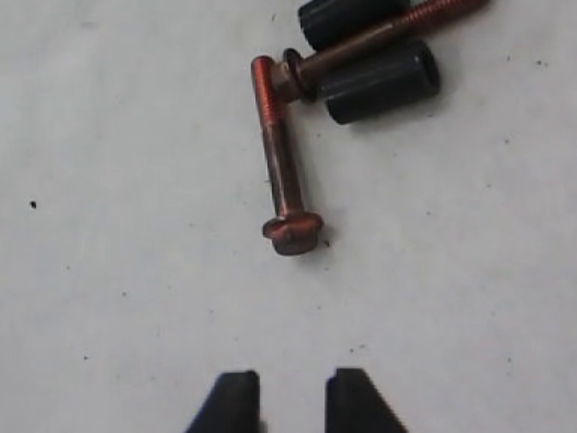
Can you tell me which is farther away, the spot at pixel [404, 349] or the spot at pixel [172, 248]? the spot at pixel [172, 248]
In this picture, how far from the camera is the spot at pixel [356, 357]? 0.229 m
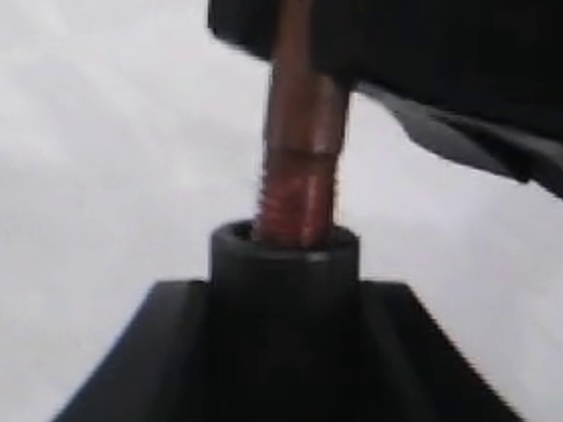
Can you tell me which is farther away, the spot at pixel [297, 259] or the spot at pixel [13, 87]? the spot at pixel [13, 87]
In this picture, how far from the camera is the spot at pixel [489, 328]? 0.443 m
